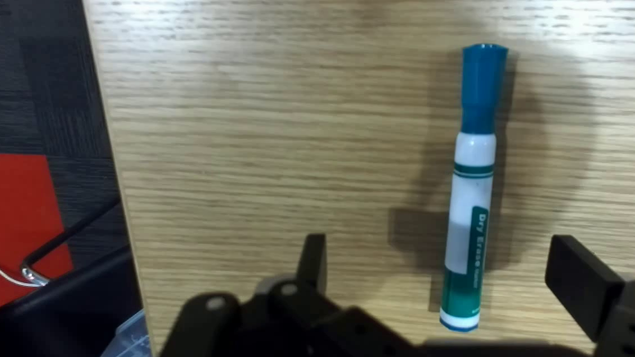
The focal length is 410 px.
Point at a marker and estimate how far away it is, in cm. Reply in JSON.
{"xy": [483, 56], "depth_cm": 16.2}
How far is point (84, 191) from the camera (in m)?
1.07
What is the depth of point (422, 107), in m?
0.19
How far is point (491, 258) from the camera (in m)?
0.21
